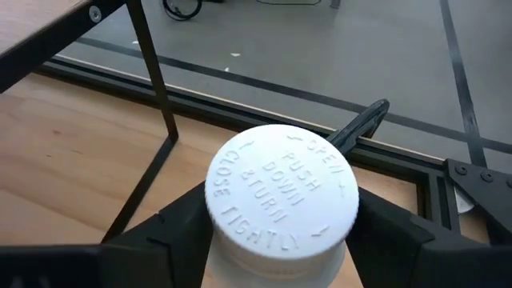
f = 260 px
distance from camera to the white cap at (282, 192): 8.4 cm
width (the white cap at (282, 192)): 5.0 cm
